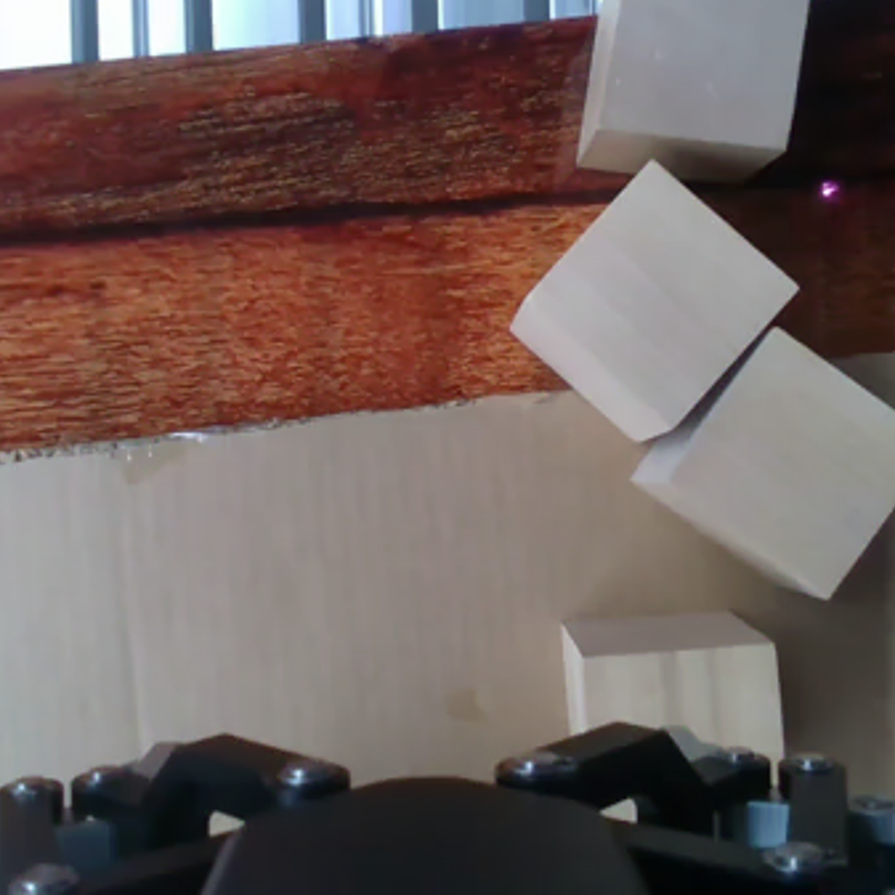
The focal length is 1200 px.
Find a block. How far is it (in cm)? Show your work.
Pixel: (787, 468)
Endpoints: (710, 407), (878, 528)
Apparent size = sqrt((878 - 710)**2 + (528 - 407)**2) = 207 px
Actual size ~ 6.2 cm
Depth = focal length * actual size / apparent size = 1200 * 6.2 / 207 = 35.9 cm
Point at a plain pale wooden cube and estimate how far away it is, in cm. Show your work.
Pixel: (662, 293)
Endpoints: (577, 242), (723, 370)
Apparent size = sqrt((723 - 577)**2 + (370 - 242)**2) = 194 px
Actual size ~ 5.9 cm
Depth = focal length * actual size / apparent size = 1200 * 5.9 / 194 = 36.5 cm
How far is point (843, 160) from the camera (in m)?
0.429
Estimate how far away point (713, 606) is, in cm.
42.2
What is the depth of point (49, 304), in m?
0.423
